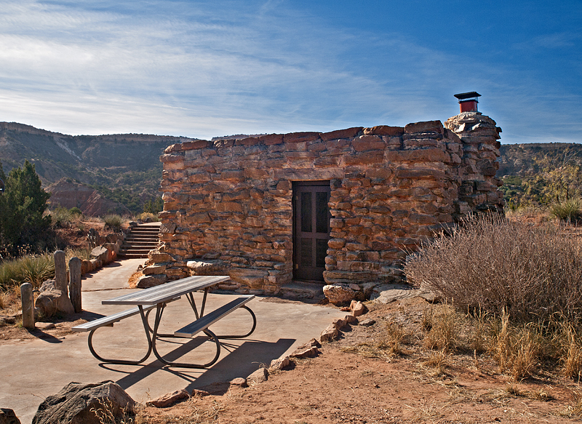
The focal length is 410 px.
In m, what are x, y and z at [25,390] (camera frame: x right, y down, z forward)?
(-2.34, 1.57, 3.64)

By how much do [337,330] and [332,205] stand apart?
3.01 m

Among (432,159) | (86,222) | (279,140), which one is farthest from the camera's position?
(86,222)

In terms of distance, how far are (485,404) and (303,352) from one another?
173cm

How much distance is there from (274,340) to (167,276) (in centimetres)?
463

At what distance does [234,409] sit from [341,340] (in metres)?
1.91

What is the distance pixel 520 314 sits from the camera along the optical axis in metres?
4.21

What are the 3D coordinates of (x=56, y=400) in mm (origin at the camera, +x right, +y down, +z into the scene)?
(-1647, 1323, 2895)

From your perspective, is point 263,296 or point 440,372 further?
point 263,296

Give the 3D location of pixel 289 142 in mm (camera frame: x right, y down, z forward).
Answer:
(-21, -1334, 7879)

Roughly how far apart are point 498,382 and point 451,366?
0.43 m

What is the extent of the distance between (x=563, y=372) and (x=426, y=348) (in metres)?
1.14

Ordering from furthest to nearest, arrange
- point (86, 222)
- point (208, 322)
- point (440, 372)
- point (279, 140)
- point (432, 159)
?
point (86, 222), point (279, 140), point (432, 159), point (208, 322), point (440, 372)

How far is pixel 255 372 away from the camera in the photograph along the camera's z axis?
377cm

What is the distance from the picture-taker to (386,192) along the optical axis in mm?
7039

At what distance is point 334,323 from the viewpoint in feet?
16.4

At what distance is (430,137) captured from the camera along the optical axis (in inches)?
271

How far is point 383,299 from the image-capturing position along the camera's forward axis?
6.11 meters

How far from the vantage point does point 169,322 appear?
5.94m

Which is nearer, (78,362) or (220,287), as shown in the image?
(78,362)

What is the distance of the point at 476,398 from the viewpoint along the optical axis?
3.04 m

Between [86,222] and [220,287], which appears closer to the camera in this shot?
[220,287]

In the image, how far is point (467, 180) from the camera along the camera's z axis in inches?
316
